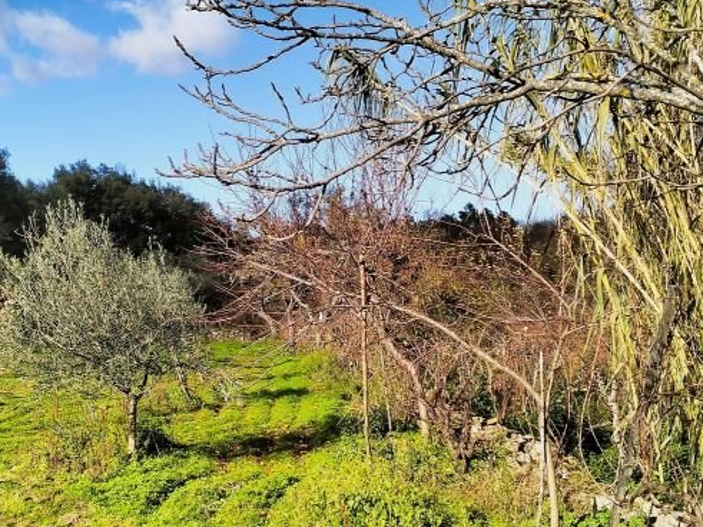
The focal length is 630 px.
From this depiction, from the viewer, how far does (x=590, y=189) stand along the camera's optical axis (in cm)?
265

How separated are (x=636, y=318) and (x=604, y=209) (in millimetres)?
565

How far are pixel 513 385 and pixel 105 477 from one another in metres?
5.76

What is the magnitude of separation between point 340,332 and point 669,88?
29.3ft

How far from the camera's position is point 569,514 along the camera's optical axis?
19.7 feet

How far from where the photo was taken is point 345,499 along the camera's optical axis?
19.6ft

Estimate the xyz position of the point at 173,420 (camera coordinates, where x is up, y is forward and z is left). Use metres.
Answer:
(-2.94, 11.74, 3.32)

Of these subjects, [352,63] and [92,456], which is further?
[92,456]

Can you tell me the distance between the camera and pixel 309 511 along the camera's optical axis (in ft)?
19.7

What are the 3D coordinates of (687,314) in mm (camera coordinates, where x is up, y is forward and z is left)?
(-196, 2424, -1288)

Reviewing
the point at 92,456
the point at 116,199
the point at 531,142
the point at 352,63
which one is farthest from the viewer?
the point at 116,199

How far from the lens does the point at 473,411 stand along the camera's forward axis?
9250 mm

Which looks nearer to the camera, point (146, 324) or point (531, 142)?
point (531, 142)

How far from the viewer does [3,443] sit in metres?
10.1

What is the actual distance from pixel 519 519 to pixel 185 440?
239 inches

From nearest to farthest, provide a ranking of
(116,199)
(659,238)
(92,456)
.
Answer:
(659,238)
(92,456)
(116,199)

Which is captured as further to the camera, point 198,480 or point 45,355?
point 45,355

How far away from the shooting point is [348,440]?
9449 millimetres

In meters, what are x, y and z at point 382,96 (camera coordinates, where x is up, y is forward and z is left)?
(0.52, 1.97, -0.10)

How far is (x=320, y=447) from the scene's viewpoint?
9669 millimetres

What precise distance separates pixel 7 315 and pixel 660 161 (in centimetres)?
1268

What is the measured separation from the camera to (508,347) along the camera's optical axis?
23.7ft

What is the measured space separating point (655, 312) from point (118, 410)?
1087cm
